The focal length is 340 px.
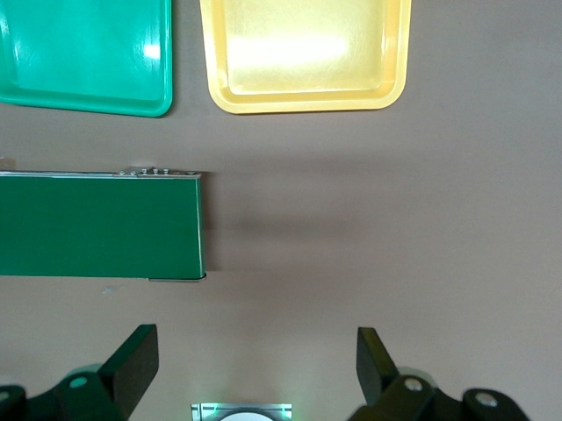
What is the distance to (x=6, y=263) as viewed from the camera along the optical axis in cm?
48.1

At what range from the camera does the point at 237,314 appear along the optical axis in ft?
1.964

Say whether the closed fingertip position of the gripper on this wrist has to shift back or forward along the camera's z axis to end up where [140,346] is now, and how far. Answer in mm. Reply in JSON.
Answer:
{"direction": "back", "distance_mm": 32}

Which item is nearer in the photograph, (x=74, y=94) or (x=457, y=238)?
(x=74, y=94)

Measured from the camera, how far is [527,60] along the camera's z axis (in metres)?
0.471

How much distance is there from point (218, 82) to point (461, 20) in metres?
0.339

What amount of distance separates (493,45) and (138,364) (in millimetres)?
562

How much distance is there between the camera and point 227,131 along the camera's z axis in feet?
1.637

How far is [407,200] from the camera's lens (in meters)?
0.534

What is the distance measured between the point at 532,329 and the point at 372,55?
0.562 m

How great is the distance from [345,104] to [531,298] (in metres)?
0.480

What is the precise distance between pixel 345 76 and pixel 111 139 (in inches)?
13.87

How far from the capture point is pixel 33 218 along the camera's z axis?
0.463 metres

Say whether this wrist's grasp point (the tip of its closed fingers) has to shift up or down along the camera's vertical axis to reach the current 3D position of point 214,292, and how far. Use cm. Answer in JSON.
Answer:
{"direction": "down", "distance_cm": 7.9}

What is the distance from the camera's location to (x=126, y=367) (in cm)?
11.9

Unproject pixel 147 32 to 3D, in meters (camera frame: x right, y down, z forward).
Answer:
(-0.184, -0.244, 0.456)

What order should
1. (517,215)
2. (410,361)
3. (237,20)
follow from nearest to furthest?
(237,20)
(517,215)
(410,361)

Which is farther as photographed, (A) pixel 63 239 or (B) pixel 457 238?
(B) pixel 457 238

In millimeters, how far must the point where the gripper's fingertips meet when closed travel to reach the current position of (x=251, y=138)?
380

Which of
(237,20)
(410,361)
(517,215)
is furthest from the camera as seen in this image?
(410,361)

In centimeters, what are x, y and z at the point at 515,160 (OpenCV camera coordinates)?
(35.6, -7.8, 51.6)

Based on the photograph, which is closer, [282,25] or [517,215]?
[282,25]

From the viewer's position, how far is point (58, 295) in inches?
23.01

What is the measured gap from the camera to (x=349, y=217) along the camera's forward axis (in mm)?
542

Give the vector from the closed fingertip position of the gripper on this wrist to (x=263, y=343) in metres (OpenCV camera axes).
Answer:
(-0.025, 0.180, 0.455)

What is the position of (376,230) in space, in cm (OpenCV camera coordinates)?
(15.0, 2.9, 55.0)

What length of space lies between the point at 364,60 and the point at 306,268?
331mm
